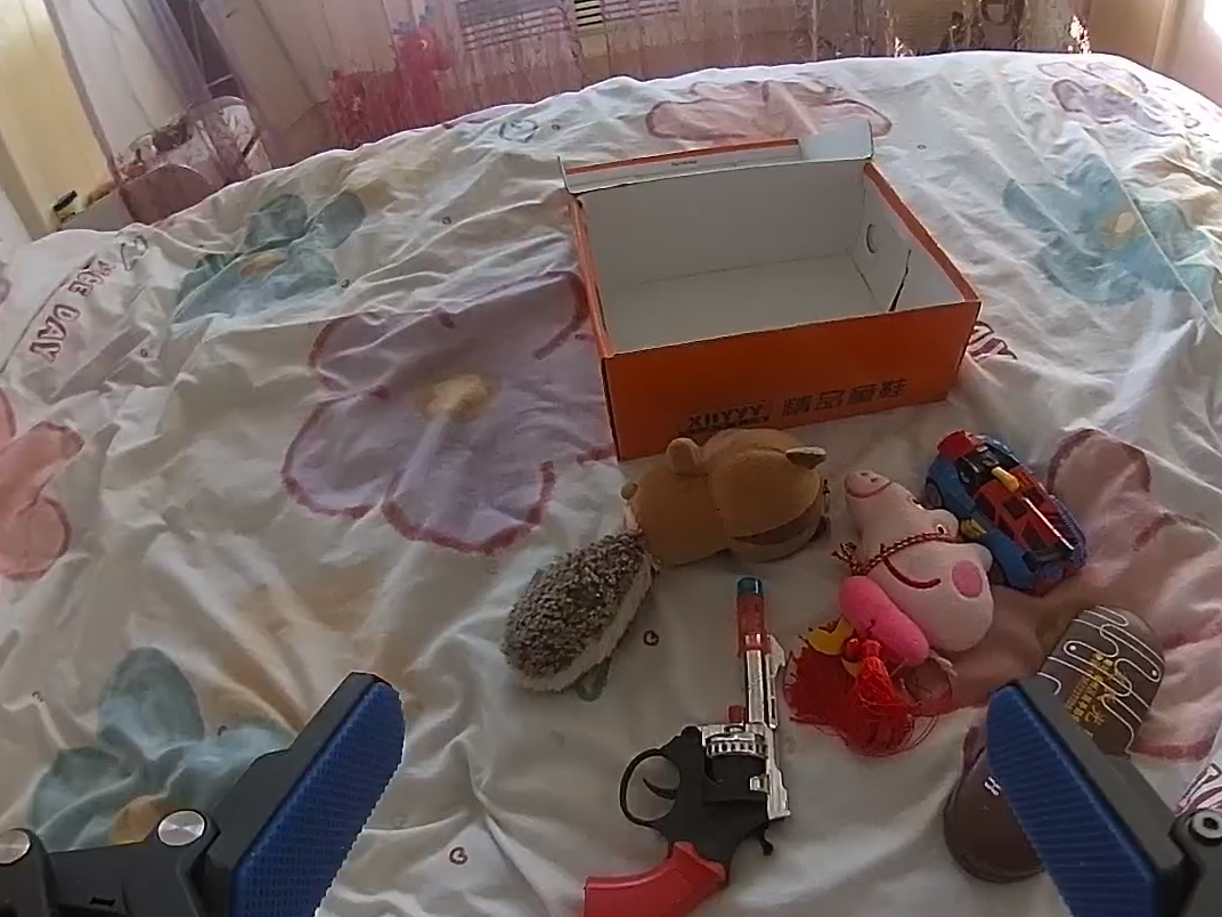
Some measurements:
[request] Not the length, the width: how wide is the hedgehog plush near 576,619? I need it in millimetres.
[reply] 52 millimetres.
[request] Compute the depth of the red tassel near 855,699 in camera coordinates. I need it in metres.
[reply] 0.300 metres.
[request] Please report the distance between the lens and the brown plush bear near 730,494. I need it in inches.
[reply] 13.5 inches.
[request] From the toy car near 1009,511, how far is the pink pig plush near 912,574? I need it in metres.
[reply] 0.074 metres.
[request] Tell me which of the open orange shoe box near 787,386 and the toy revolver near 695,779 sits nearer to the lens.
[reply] The toy revolver.
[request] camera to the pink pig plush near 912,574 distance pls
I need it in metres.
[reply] 0.327 metres.
